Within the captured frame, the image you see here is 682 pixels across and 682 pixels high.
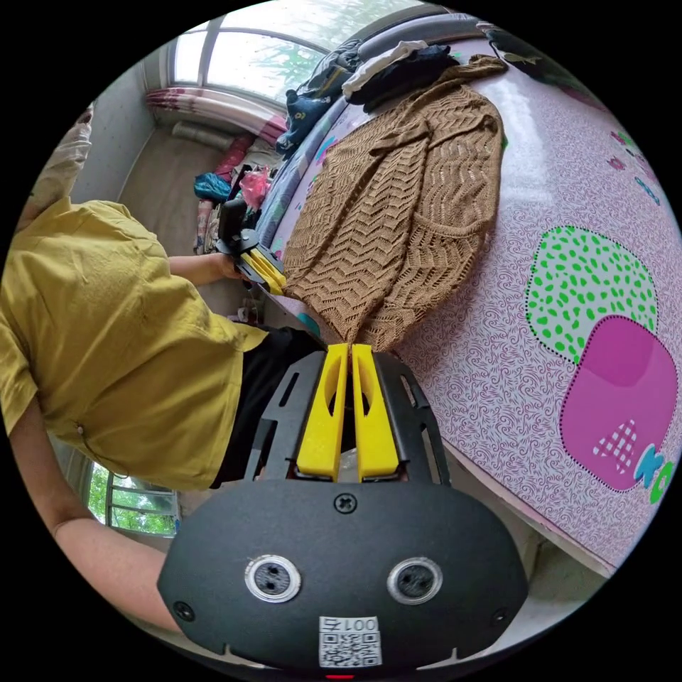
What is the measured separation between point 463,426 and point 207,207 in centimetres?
278.3

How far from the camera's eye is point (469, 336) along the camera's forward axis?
191 mm

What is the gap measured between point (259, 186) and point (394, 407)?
1834 millimetres

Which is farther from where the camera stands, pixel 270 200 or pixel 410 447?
pixel 270 200

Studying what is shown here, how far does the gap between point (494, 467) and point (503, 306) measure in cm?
16.7

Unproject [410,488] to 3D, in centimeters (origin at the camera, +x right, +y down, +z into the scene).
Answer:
(1.9, 3.9, 4.6)

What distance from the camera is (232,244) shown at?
1.195 feet

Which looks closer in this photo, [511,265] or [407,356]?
[511,265]

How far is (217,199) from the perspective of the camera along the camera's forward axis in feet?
5.310

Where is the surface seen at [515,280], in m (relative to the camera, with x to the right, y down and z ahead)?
(0.176, -0.070, 0.151)

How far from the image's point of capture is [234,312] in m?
2.723

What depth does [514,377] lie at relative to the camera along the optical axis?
14.9 cm

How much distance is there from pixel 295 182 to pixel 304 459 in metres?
1.072

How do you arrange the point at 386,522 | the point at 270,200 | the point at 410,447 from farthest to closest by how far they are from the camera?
the point at 270,200 → the point at 410,447 → the point at 386,522

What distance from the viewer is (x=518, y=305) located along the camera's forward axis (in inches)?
5.90

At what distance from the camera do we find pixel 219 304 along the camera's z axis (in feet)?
8.309

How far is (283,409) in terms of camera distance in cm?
7.7

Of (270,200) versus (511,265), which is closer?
(511,265)

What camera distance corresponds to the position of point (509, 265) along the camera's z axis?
0.510 feet

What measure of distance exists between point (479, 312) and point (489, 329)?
0.073 ft

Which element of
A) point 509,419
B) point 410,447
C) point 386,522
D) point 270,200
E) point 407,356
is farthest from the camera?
point 270,200

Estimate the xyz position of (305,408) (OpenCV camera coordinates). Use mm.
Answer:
(-15, 24, 78)

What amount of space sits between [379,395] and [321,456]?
0.036 meters
